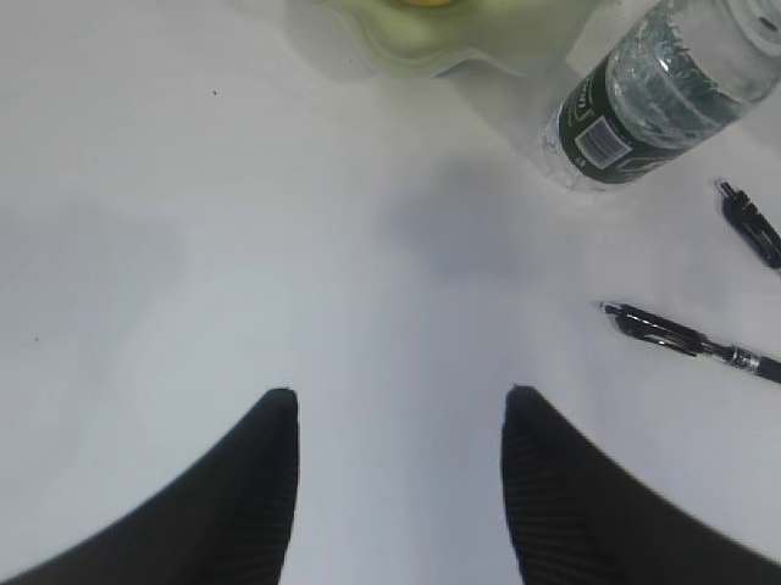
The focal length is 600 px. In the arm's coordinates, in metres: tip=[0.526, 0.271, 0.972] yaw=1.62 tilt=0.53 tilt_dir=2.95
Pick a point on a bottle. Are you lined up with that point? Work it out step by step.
Bottle: at (698, 61)
Going straight down, the gripper lands at: (342, 387)
Gap right in the picture: about 0.123 m
Gap up in the picture: about 0.126 m
Picture right, in the arm's axes = (cos(yaw), sin(yaw)) = (cos(1.62), sin(1.62)) = (-0.049, 0.999)
Picture up, in the arm's axes = (-sin(yaw), cos(yaw)) = (-0.999, -0.049)
Move = gap right * picture right + gap up * picture up = 0.123 * (-0.049, 0.999) + 0.126 * (-0.999, -0.049) = (-0.132, 0.117) m
Target = tip + move = (0.526, 0.271) + (-0.132, 0.117) = (0.394, 0.388) m
Distance to move = sqrt((-0.132)^2 + 0.117^2) = 0.176 m
Lined up (within 0.02 m)? 0.176 >= 0.02, so no
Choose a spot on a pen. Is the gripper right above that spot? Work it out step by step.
Pen: at (636, 323)
Going straight down, the gripper lands at: (342, 387)
Gap right in the picture: about 0.163 m
Gap up in the picture: about 0.036 m
Picture right, in the arm's axes = (cos(yaw), sin(yaw)) = (cos(1.62), sin(1.62)) = (-0.049, 0.999)
Picture up, in the arm's axes = (-sin(yaw), cos(yaw)) = (-0.999, -0.049)
Move = gap right * picture right + gap up * picture up = 0.163 * (-0.049, 0.999) + 0.036 * (-0.999, -0.049) = (-0.044, 0.161) m
Target = tip + move = (0.526, 0.271) + (-0.044, 0.161) = (0.482, 0.432) m
Distance to move = sqrt((-0.044)^2 + 0.161^2) = 0.167 m
Lined up (within 0.02 m)? 0.167 >= 0.02, so no
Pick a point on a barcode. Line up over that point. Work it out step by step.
Barcode: at (598, 140)
Going straight down, the gripper lands at: (342, 387)
Gap right in the picture: about 0.119 m
Gap up in the picture: about 0.121 m
Picture right, in the arm's axes = (cos(yaw), sin(yaw)) = (cos(1.62), sin(1.62)) = (-0.049, 0.999)
Picture up, in the arm's axes = (-sin(yaw), cos(yaw)) = (-0.999, -0.049)
Move = gap right * picture right + gap up * picture up = 0.119 * (-0.049, 0.999) + 0.121 * (-0.999, -0.049) = (-0.127, 0.113) m
Target = tip + move = (0.526, 0.271) + (-0.127, 0.113) = (0.399, 0.384) m
Distance to move = sqrt((-0.127)^2 + 0.113^2) = 0.170 m
Lined up to begin with (within 0.02 m)? 0.170 >= 0.02, so no
